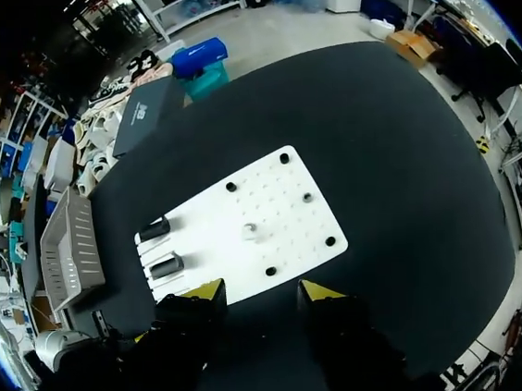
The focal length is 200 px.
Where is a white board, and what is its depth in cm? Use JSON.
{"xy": [276, 208], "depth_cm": 24.6}
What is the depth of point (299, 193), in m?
0.24
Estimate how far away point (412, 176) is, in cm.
22.2
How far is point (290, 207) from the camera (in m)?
0.24
